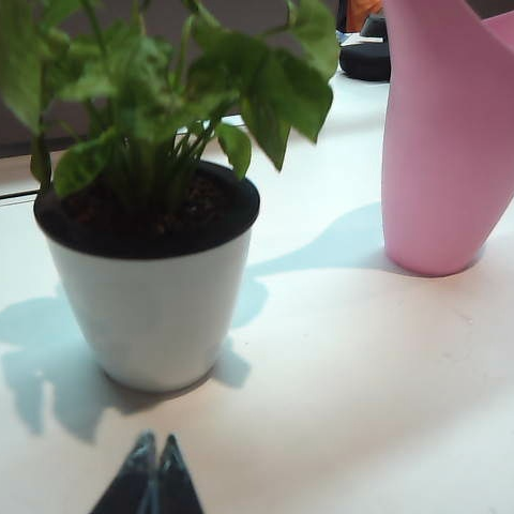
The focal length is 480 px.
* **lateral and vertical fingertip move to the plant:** 0.021m left and 0.040m up
